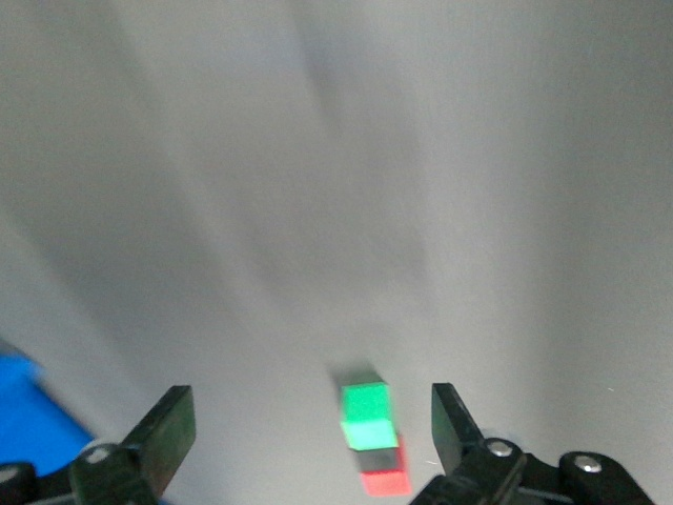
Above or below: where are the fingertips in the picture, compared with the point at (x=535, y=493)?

The fingertips appear above the point at (x=535, y=493) in the picture.

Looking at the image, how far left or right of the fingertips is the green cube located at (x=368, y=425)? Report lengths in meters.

Just about 0.031 m right.

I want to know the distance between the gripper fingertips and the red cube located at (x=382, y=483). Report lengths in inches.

About 10.3 in.

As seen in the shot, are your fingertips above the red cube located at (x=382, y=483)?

Yes.

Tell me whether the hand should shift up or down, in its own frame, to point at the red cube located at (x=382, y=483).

It's down.

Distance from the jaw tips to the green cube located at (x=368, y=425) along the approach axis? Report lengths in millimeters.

Looks like 129 mm.

